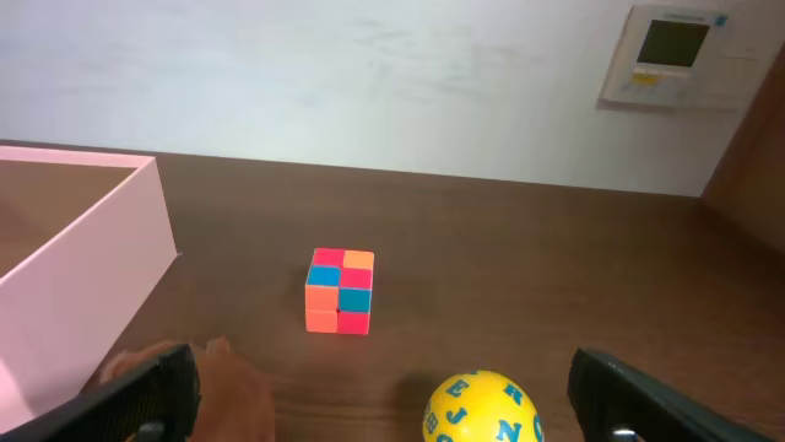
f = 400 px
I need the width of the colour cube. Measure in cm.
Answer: 5.0
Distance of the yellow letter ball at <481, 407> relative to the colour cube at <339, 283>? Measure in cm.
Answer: 14.1
